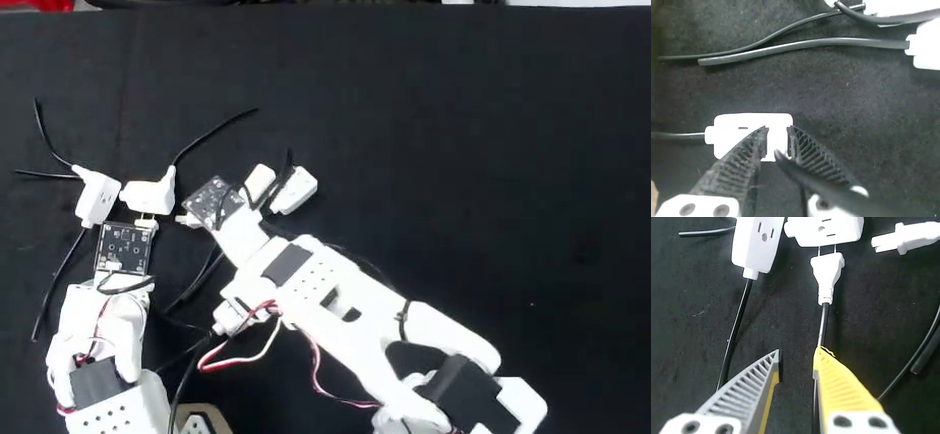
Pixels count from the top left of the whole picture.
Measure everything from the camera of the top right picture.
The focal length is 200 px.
The camera is separated from the white connector at (741,128) by thirteen centimetres.
Given the point at (859,11) and the point at (926,199), the farther one from the lens is the point at (926,199).
The camera sees the point at (725,73) at a depth of fourteen centimetres.
For the point at (804,170) versus the point at (859,108), closer to the camera is the point at (804,170).
Checking the point at (804,169) against the point at (666,89), the one with less depth is the point at (804,169).
Between the point at (804,169) and the white connector at (741,128), the distance is five centimetres.
